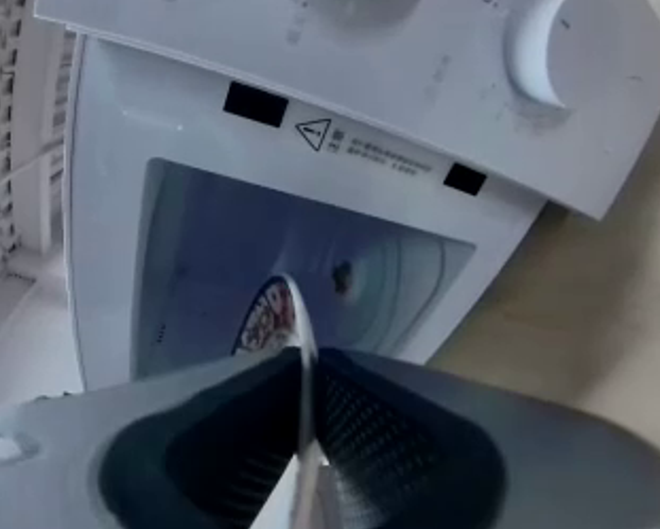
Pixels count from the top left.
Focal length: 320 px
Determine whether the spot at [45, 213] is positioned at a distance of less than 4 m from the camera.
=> yes
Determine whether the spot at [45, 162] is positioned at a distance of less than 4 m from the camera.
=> yes
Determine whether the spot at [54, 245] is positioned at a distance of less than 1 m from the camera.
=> no
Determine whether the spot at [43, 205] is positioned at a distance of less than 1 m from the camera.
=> no
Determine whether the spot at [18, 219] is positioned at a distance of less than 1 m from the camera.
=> no
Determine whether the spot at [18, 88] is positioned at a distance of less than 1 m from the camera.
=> no
